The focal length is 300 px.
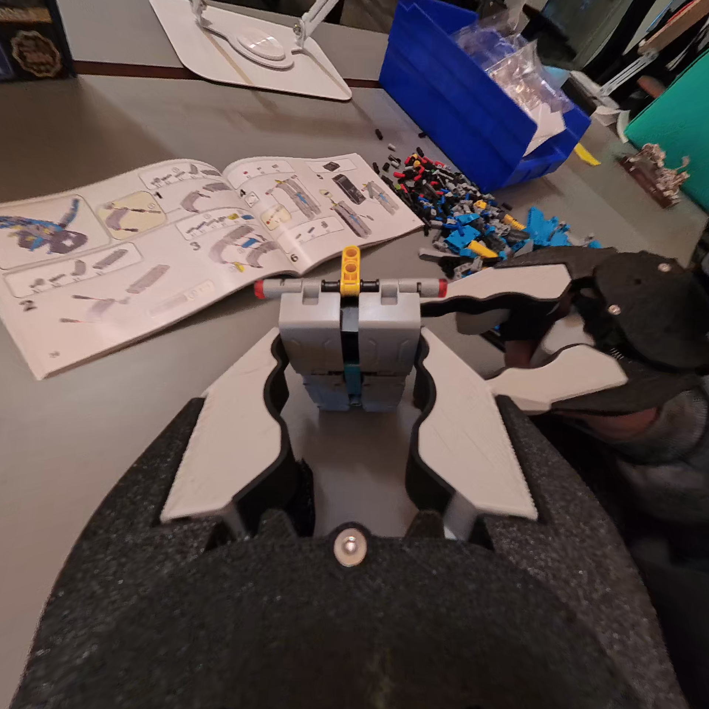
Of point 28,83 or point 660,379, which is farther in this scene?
point 28,83

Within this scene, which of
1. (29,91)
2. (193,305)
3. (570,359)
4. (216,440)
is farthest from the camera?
(29,91)

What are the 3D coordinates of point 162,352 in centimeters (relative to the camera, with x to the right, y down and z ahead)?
(-12.6, -0.2, 19.5)

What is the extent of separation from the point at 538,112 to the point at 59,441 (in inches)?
24.45

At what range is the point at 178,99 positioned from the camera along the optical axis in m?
0.304

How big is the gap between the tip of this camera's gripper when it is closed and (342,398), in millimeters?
48

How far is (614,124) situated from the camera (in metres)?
1.049

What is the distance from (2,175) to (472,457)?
339mm

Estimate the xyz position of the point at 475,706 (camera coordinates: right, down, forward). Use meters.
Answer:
(0.015, 0.044, 0.037)

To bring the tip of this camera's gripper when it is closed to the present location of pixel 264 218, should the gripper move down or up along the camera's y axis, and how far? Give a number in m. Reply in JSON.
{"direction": "up", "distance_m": 0.108}

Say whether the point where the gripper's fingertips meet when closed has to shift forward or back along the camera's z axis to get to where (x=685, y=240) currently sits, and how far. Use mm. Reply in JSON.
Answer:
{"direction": "forward", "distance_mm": 591}

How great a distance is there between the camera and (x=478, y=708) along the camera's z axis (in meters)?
0.037

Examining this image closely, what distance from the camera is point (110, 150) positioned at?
0.812 ft

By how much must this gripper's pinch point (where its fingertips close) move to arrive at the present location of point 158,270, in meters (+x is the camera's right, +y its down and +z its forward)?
(-0.137, -0.044, 0.056)

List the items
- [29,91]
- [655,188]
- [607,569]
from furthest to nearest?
[655,188]
[29,91]
[607,569]

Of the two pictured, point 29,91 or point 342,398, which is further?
point 29,91

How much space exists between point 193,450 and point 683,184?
1.522 metres

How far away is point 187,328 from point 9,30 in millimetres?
260

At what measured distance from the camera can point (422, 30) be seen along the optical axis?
0.405m

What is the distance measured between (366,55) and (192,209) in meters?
0.528

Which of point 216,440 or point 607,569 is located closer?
point 607,569

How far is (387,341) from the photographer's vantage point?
4.72 inches

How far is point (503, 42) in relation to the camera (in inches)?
17.43

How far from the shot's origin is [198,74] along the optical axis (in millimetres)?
331

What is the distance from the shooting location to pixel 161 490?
0.211 feet

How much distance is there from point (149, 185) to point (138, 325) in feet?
0.383

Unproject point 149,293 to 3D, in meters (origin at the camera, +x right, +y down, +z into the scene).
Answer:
(-0.139, -0.041, 0.201)
